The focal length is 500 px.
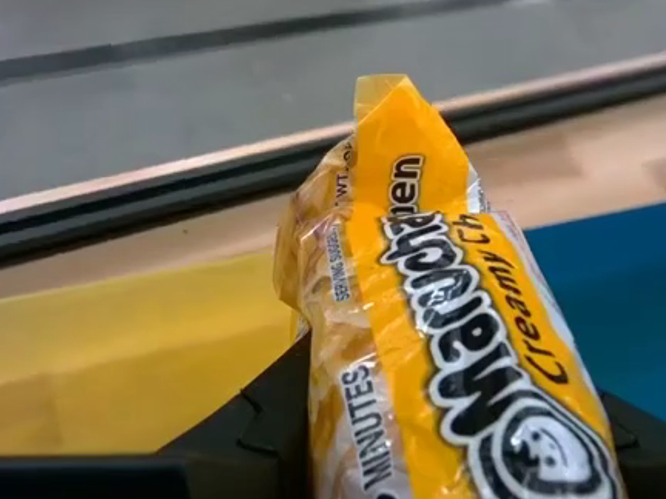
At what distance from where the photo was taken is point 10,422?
0.751ft

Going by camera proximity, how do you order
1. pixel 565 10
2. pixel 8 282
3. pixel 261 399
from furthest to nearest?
pixel 565 10 → pixel 8 282 → pixel 261 399

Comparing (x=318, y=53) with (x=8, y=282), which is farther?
(x=318, y=53)

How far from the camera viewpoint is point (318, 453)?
6.5 centimetres

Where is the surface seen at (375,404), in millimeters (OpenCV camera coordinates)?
(5, 19, 59)

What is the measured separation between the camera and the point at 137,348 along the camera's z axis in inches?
9.88

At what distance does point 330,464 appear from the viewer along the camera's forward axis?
0.06m

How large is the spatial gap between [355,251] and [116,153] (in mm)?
1487

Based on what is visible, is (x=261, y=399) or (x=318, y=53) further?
(x=318, y=53)

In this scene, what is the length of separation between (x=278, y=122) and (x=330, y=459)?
153.3 cm

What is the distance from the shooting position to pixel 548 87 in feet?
1.18

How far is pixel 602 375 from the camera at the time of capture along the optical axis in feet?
0.89

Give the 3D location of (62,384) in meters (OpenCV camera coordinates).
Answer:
(-0.127, 0.064, 0.239)

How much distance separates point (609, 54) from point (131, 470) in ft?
7.52

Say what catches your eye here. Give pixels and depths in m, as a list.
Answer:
- yellow noodle packet [443, 365]: 0.059 m

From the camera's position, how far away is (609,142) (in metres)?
0.36

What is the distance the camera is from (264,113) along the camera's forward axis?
5.058ft

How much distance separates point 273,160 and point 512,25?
1.94 m
